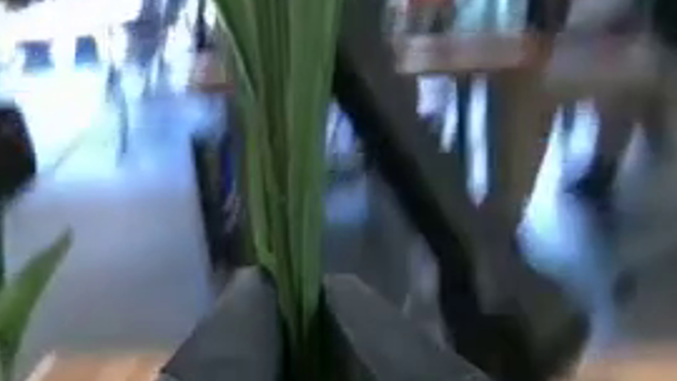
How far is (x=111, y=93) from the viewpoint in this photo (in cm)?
409.7

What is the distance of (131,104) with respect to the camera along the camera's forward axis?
13.534 ft

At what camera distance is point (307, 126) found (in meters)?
0.115

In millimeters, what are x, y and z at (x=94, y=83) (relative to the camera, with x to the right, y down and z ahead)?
(-1275, -553, 4075)

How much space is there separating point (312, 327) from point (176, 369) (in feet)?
0.070

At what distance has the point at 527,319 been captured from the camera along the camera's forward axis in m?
0.487

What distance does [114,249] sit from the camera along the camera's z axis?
2891 mm

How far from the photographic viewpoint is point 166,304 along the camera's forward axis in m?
2.497

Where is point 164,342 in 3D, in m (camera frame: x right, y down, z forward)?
(-0.508, 0.437, 2.305)

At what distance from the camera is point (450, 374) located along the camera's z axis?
77mm

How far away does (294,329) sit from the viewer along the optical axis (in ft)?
0.301
